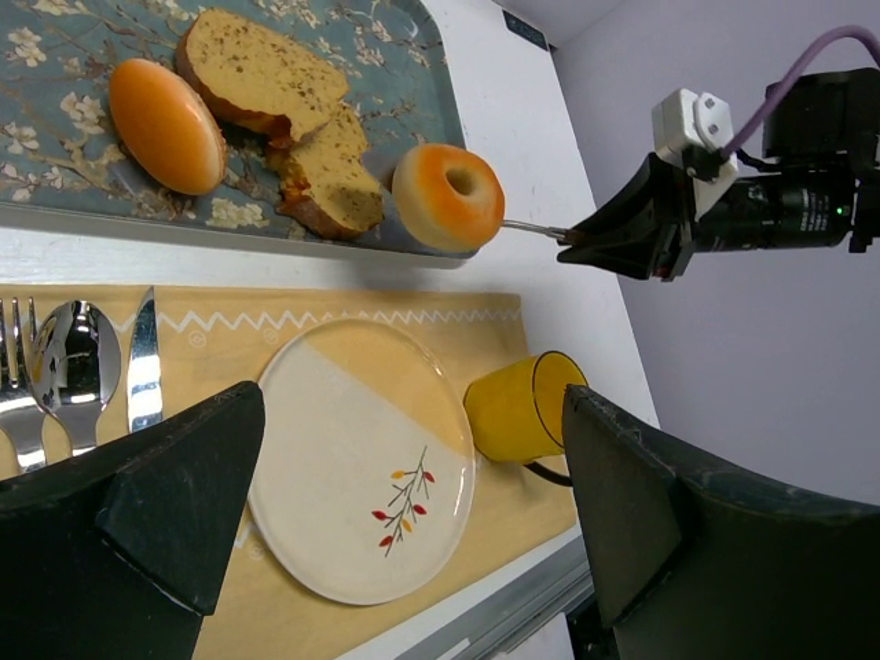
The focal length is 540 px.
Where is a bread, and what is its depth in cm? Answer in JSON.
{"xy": [261, 81], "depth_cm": 37.5}
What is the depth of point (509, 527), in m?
0.495
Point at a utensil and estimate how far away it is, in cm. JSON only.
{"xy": [77, 356], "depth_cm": 27.4}
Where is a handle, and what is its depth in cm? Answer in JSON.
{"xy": [536, 468], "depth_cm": 51.4}
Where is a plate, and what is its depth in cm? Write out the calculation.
Pixel: (362, 488)
Endpoints: (351, 602), (377, 323)
Apparent size = sqrt((377 - 351)**2 + (602 - 323)**2) = 280 px
Real size ~ 20.6 cm
Distance = focal length * real size / apparent size = 540 * 20.6 / 280 = 39.7 cm
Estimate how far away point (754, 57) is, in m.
0.705
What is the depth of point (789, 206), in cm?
38.5
